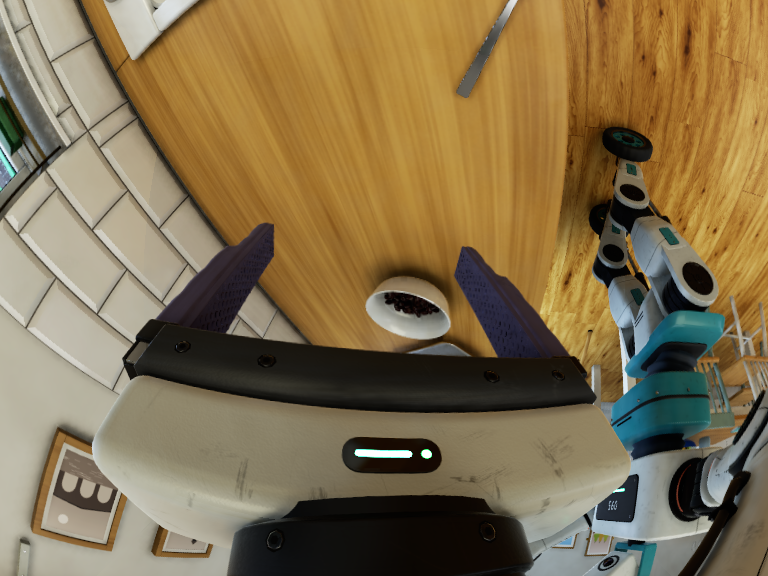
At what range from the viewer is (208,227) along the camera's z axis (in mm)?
573

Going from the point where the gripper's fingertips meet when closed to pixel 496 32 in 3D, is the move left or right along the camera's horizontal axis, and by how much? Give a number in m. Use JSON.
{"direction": "right", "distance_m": 0.112}

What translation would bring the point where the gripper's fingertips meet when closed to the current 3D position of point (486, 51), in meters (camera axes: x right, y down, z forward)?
(0.106, -0.193, 0.007)

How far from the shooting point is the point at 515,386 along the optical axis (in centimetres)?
7.4

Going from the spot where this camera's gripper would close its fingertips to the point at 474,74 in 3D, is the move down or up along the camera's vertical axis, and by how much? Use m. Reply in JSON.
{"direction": "up", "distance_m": 0.180}

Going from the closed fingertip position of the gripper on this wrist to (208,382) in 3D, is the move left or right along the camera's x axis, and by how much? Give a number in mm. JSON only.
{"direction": "left", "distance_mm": 29}

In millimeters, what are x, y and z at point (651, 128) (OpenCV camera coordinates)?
(1066, -636, 768)

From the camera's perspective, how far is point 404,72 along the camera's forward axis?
25.8cm

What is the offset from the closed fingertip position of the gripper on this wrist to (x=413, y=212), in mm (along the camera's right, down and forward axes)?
(52, -78, 205)

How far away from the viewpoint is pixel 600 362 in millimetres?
2171

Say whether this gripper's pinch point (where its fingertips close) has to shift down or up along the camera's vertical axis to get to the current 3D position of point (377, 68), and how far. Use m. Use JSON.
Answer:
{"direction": "up", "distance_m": 0.201}

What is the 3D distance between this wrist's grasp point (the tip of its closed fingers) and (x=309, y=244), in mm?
360

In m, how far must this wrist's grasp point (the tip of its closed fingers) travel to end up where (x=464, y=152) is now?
0.196

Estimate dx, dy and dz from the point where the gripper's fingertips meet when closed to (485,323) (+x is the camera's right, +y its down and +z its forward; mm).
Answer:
(66, 45, -46)

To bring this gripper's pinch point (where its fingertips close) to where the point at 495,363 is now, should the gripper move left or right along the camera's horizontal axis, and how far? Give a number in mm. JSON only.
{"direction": "right", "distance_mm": 43}

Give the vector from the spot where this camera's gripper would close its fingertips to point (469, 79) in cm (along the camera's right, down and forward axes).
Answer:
(9.4, -17.7, 3.6)

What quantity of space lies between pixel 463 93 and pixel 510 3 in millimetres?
108

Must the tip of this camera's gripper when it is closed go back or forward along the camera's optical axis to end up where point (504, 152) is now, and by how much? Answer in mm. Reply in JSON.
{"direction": "forward", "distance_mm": 91}
